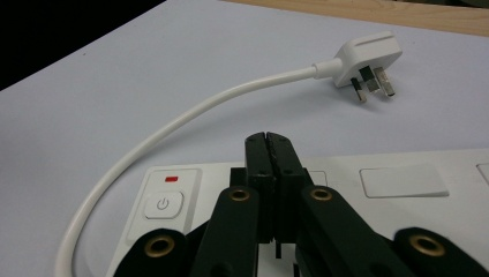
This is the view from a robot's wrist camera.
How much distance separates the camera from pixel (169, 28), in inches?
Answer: Looking through the camera, pixel (169, 28) is about 12.5 inches away.
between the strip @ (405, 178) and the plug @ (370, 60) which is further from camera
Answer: Given the strip @ (405, 178) and the plug @ (370, 60), the farther one from the lens is the plug.
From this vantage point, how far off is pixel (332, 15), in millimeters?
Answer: The depth of pixel (332, 15) is 295 millimeters.
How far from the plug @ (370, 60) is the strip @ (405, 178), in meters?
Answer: The strip @ (405, 178) and the plug @ (370, 60) sit about 0.081 meters from each other.
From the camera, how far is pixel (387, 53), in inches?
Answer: From where the picture was taken, pixel (387, 53) is about 5.9 inches away.
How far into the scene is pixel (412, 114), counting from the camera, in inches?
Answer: Pixel (412, 114) is at a depth of 6.0 inches.
